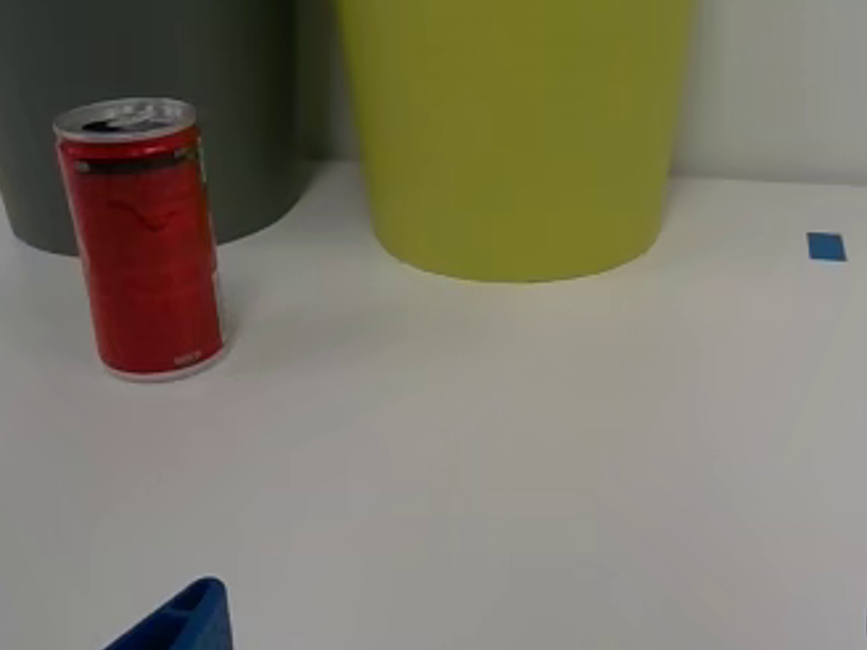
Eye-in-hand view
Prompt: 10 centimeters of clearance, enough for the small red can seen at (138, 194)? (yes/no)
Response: Yes

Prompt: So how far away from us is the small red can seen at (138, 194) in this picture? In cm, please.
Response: 38.4

